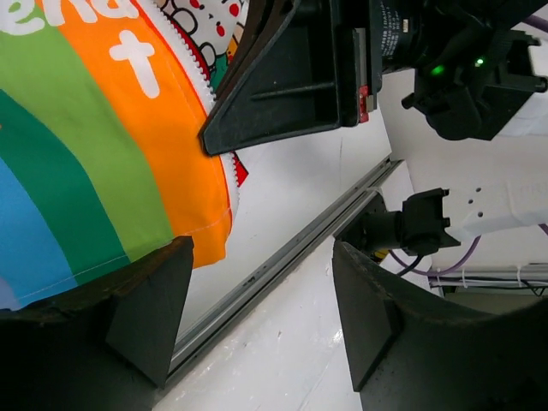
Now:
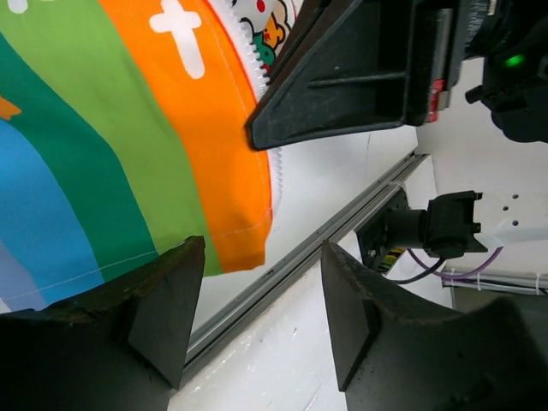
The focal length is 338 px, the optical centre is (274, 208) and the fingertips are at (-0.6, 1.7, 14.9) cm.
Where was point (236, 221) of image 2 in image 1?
[196, 220]
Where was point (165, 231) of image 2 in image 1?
[133, 234]
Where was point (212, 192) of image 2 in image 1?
[174, 193]
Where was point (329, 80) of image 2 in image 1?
[268, 93]
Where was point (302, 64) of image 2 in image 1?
[242, 81]
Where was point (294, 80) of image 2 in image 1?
[237, 95]
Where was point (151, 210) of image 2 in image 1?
[121, 213]
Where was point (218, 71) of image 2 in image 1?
[171, 91]
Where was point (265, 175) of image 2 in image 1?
[221, 178]
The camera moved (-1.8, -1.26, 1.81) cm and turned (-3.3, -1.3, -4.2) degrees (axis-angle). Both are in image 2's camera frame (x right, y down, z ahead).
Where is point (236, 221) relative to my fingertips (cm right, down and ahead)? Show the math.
Match in image 1: (196, 220)
Lens distortion: small
Corrected for the turn = (196, 220) rotated by (3.3, 1.3, 4.2) degrees = (204, 195)
Parallax in x = 204 - 236 = -32 px
Pixels from centre = 204 - 274 = -70 px
Depth = (focal length * move right - pixels from centre * move ahead) / parallax = (338 * (-1.8) - (-70) * 1.81) / (-32) = (-608.4 - (-126.7)) / (-32) = -481.7 / (-32) = 15.1 cm
Right of the camera = (x - centre x) * depth / focal length = (236 - 274) * 15.1 / 338 = -1.7 cm
Down from the camera = (y - centre y) * depth / focal length = (221 - 208) * 15.1 / 338 = 0.6 cm
From the fingertips = (right, down, depth) - fingertips = (-1.7, 0.6, 15.1) - (-0.6, 1.7, 14.9) = (-1.1, -1.1, 0.2) cm
Is that point where the fingertips would close? maybe
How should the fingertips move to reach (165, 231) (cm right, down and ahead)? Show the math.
Match in image 1: (133, 234)
Lens distortion: small
Corrected for the turn = (133, 234) rotated by (3.3, 1.3, 4.2) degrees = (141, 204)
Parallax in y = 204 - 231 = -27 px
Pixels from centre = 204 - 208 = -4 px
Depth = (focal length * move down - pixels from centre * move ahead) / parallax = (338 * (-1.26) - (-4) * 1.81) / (-27) = (-425.88 - (-7.24)) / (-27) = -418.64 / (-27) = 15.5 cm
Right of the camera = (x - centre x) * depth / focal length = (165 - 274) * 15.5 / 338 = -5.0 cm
Down from the camera = (y - centre y) * depth / focal length = (231 - 208) * 15.5 / 338 = 1.1 cm
From the fingertips = (right, down, depth) - fingertips = (-5.0, 1.1, 15.5) - (-0.6, 1.7, 14.9) = (-4.4, -0.6, 0.6) cm
Is that point where the fingertips would close? maybe
